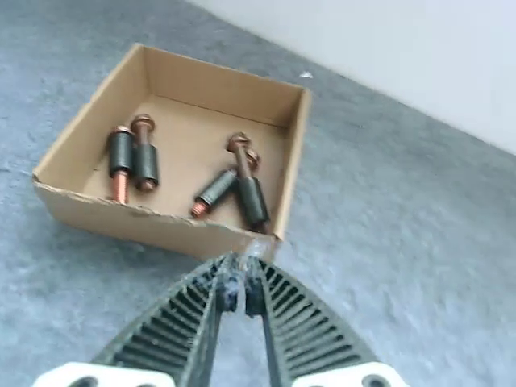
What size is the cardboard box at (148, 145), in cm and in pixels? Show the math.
Actual size ≈ 15.2 cm
Endpoints: (68, 125), (293, 183)
Apparent size = √((293 − 68)² + (183 − 125)²) = 232 px
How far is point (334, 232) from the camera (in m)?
0.287
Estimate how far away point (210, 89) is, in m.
0.323
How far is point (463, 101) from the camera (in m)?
0.375
